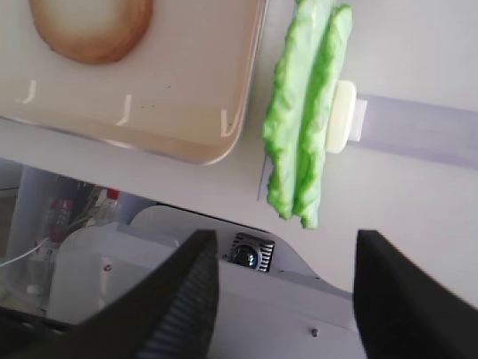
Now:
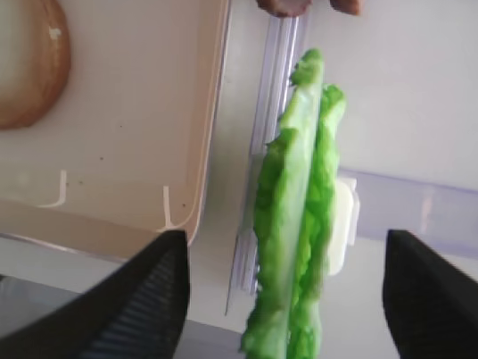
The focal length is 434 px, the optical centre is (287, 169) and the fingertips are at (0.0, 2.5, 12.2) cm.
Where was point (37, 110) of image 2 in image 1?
[125, 45]
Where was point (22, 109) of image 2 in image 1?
[114, 43]
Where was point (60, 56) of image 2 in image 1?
[145, 3]
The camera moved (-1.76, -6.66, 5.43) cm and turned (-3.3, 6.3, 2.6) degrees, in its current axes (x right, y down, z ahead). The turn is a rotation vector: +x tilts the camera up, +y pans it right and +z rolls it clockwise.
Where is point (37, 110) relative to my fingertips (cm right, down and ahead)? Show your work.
In image 1: (125, 45)
Lens distortion: small
Corrected for the turn = (125, 45) rotated by (3.3, -6.3, -2.6) degrees = (58, 20)
Shift in y = 20 - 110 = -90 px
Pixels from centre = 20 - 169 = -149 px
Depth = (focal length * move down - pixels from centre * move ahead) / shift = (434 * (-6.66) - (-149) * 5.43) / (-90) = (-2890.44 - (-809.07)) / (-90) = -2081.37 / (-90) = 23.1 cm
Right of the camera = (x - centre x) * depth / focal length = (37 - 287) * 23.1 / 434 = -13.3 cm
Down from the camera = (y - centre y) * depth / focal length = (110 - 169) * 23.1 / 434 = -3.1 cm
Offset = (right, down, depth) - fingertips = (-13.3, -3.1, 23.1) - (0.0, 2.5, 12.2) = (-13.3, -5.6, 10.9) cm
If I closed now, would that point be between the fingertips? no
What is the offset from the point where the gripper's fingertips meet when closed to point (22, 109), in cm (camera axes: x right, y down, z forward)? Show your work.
In image 1: (114, 43)
Lens distortion: small
Corrected for the turn = (114, 43) rotated by (3.3, -6.3, -2.6) degrees = (45, 18)
Shift in y = 18 - 109 = -91 px
Pixels from centre = 18 - 169 = -151 px
Depth = (focal length * move down - pixels from centre * move ahead) / shift = (434 * (-6.66) - (-151) * 5.43) / (-91) = (-2890.44 - (-819.93)) / (-91) = -2070.51 / (-91) = 22.8 cm
Right of the camera ≈ -13.8 cm
Down from the camera ≈ -3.1 cm
Offset = (right, down, depth) - fingertips = (-13.8, -3.1, 22.8) - (0.0, 2.5, 12.2) = (-13.8, -5.6, 10.6) cm
If I closed now, would that point be between the fingertips? no
